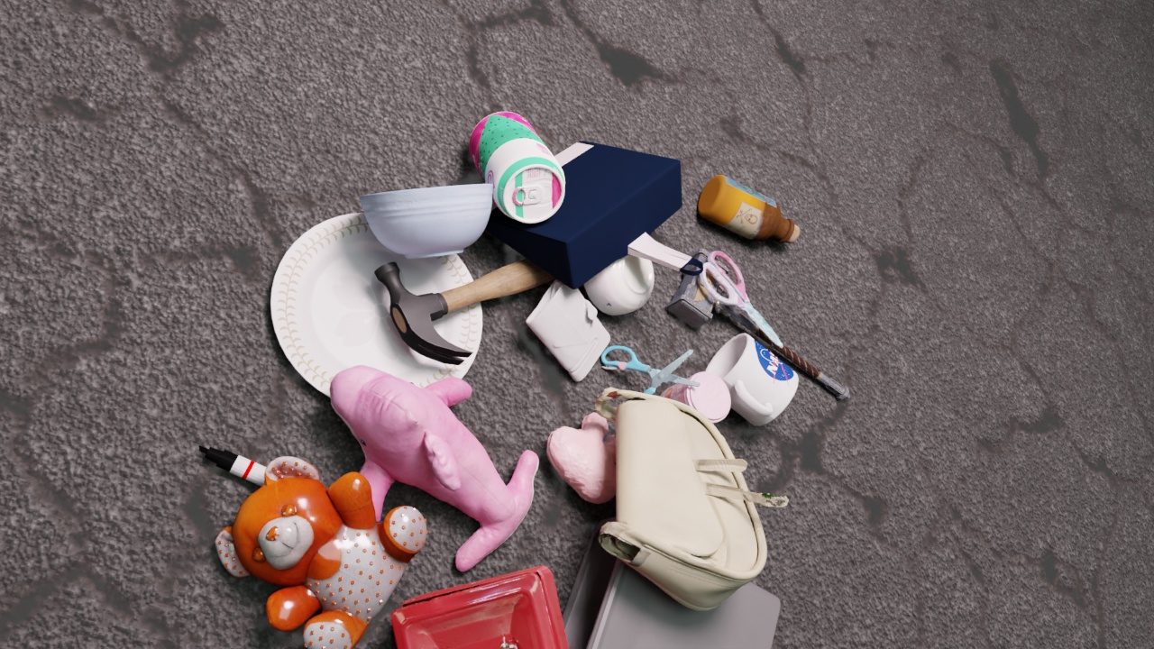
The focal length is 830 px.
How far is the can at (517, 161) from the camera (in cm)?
101.7
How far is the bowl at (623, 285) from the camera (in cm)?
108.3
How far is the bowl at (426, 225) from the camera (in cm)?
93.8
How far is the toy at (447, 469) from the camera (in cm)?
86.9
